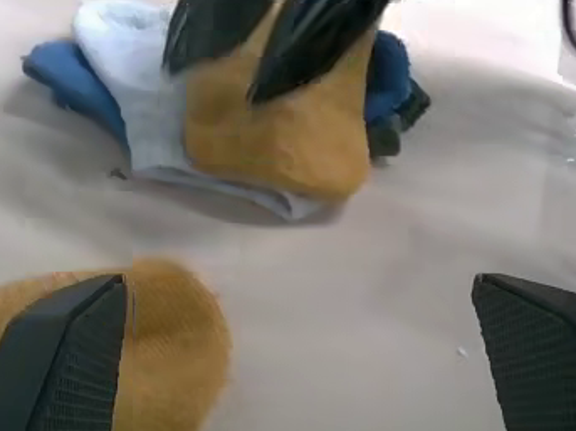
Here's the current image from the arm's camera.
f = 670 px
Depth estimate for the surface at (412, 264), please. About 231 millimetres.
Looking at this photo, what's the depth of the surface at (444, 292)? About 221 millimetres.
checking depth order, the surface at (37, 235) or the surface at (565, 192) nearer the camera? The surface at (37, 235).
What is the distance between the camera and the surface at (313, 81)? About 208 millimetres.
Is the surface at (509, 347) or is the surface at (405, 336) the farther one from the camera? The surface at (405, 336).
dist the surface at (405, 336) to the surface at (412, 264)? About 38 millimetres.
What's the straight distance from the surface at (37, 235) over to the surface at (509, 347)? About 156 millimetres.
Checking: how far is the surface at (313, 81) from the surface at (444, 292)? About 81 millimetres.
